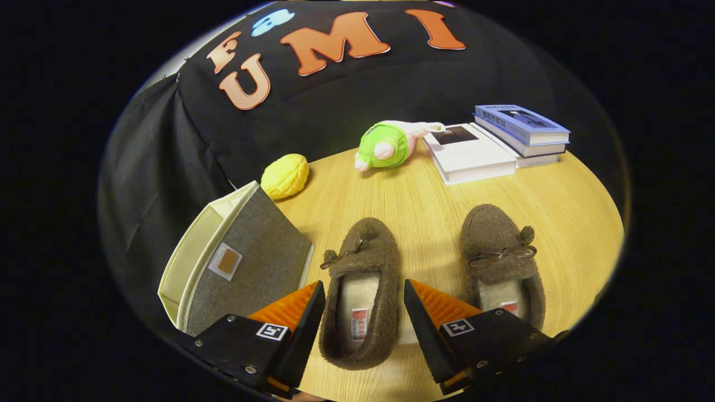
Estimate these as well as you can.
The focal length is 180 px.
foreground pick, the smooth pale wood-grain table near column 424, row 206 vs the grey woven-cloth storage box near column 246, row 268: The grey woven-cloth storage box
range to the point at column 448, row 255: 0.22 m
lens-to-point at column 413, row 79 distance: 0.47 m
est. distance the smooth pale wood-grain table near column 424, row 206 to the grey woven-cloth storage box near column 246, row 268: 0.30 m
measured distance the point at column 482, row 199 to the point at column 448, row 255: 0.14 m
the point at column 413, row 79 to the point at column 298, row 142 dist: 0.54 m
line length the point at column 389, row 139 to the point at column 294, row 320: 0.38 m
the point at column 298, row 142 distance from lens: 0.70 m
